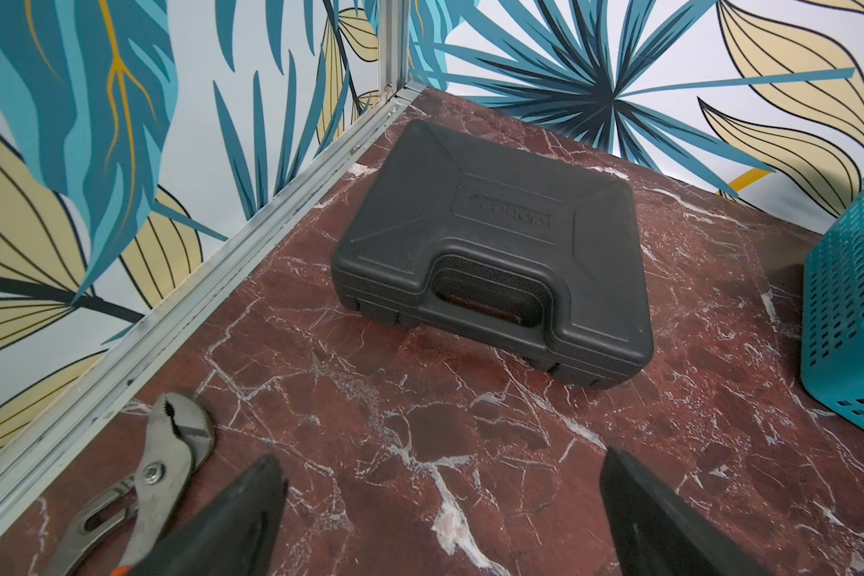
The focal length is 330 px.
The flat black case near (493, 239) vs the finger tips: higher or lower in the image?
Higher.

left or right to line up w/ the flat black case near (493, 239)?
Right.

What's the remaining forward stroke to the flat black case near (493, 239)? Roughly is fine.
175 millimetres.

